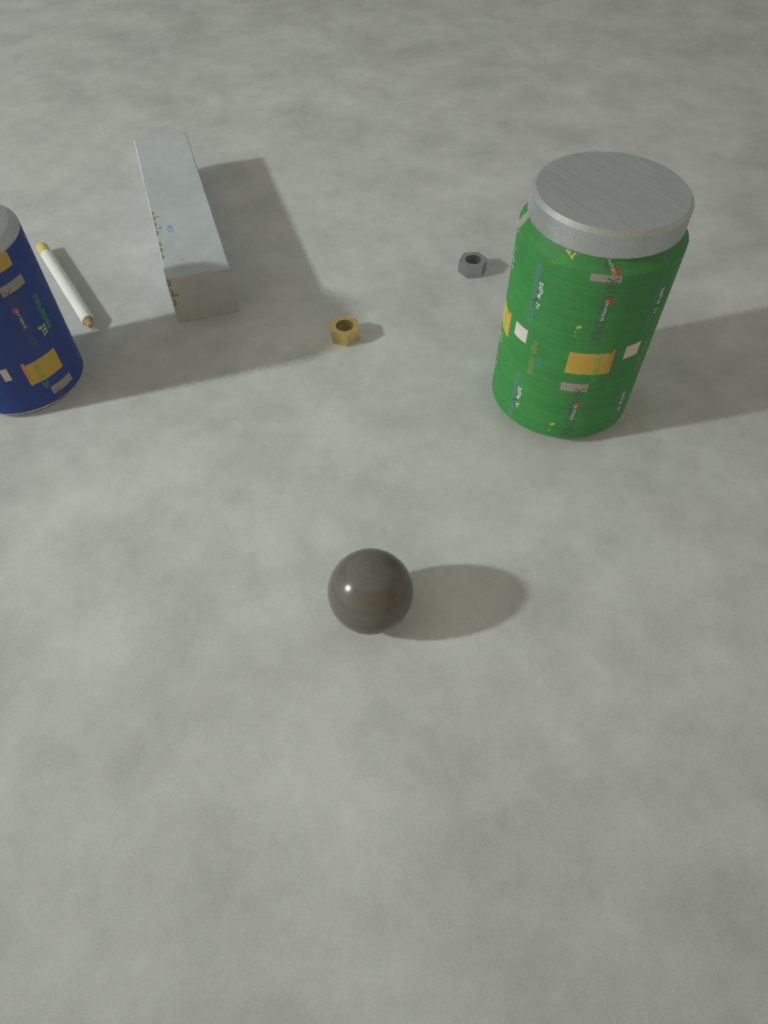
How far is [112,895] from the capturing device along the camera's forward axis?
0.28m

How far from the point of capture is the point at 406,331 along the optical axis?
0.49 m

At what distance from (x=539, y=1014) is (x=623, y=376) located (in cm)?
30.7

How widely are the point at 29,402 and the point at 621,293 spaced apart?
0.36m

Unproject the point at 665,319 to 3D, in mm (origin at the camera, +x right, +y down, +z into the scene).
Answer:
(205, -140, 501)

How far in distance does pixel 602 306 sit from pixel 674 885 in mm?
265

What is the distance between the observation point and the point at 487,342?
487 mm

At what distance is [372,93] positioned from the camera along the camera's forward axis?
727 mm

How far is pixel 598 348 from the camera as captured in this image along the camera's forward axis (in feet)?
1.20

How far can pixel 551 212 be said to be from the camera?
12.99 inches

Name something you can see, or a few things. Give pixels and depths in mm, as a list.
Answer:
- ball (370,591): 320 mm
- jar (587,289): 340 mm

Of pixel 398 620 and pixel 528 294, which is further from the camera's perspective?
pixel 528 294

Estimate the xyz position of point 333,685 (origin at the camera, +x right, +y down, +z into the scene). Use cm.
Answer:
(-2.5, 8.5, 33.5)

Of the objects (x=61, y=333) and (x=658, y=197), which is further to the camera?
(x=61, y=333)

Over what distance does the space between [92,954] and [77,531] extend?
21.1 centimetres

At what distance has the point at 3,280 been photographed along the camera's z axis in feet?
1.24

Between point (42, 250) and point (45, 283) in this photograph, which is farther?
point (42, 250)

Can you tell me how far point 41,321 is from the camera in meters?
0.41
